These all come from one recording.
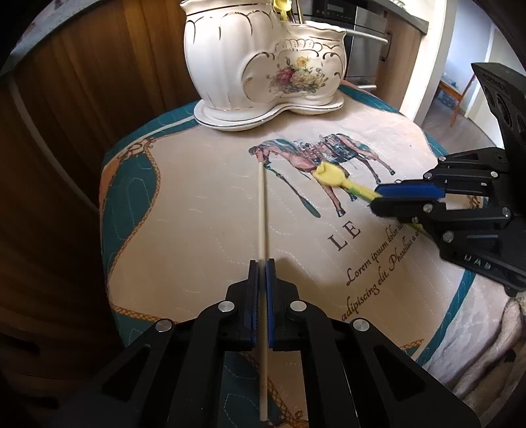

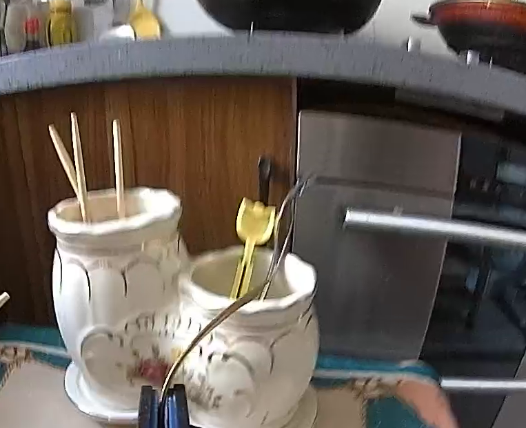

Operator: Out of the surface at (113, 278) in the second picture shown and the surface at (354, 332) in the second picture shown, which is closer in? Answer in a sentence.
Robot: The surface at (113, 278) in the second picture shown sits closer.
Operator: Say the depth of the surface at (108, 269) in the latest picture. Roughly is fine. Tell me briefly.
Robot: Maybe 22 centimeters.
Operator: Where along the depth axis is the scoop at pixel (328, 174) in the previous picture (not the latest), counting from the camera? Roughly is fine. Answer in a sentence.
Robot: The depth is 17 centimeters.
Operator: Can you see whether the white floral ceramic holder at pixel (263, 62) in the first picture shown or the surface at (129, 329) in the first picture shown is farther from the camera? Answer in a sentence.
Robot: It's the white floral ceramic holder at pixel (263, 62) in the first picture shown.
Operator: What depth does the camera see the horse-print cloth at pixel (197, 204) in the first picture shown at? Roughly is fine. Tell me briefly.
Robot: Approximately 16 centimeters.
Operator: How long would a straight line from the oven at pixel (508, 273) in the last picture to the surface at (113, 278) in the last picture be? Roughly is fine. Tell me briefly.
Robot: Around 52 centimeters, point to point.
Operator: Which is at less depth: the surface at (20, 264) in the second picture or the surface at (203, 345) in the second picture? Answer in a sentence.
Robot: It's the surface at (203, 345) in the second picture.
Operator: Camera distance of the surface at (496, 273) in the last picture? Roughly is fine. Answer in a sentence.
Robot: It's roughly 51 centimeters from the lens.
